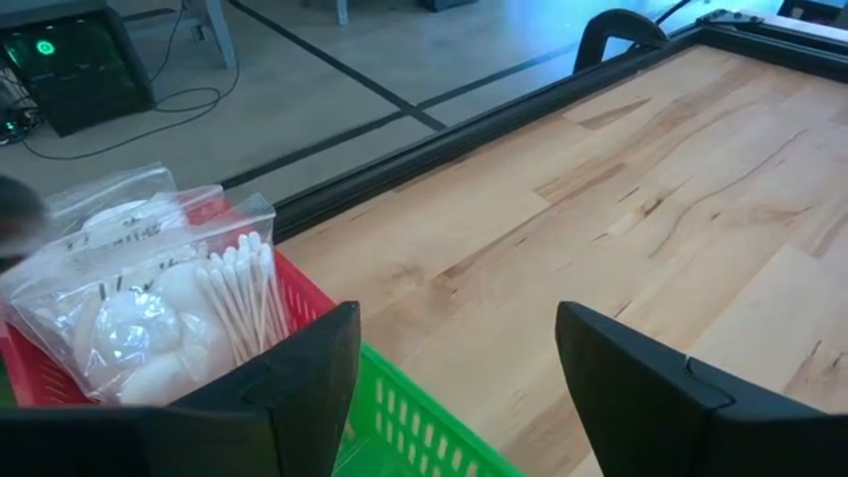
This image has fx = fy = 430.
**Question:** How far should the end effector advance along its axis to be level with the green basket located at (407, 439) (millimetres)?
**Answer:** around 46mm

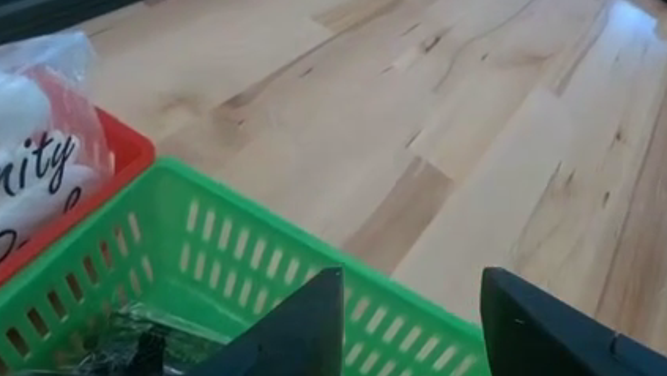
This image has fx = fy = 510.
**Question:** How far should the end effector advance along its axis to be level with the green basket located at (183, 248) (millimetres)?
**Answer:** around 82mm

